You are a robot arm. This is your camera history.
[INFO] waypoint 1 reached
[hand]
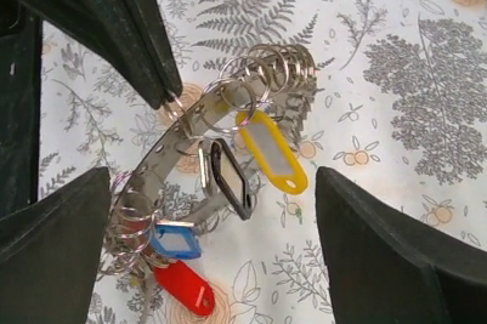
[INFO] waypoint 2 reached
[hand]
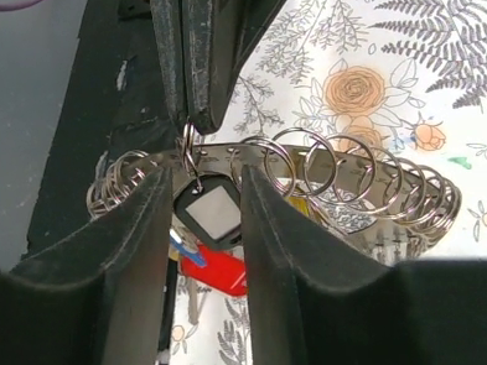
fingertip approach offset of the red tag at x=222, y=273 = 2.2 centimeters.
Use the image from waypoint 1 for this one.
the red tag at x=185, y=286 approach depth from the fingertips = 2.4 centimeters.
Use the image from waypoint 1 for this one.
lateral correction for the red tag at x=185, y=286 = 1.7 centimeters left.
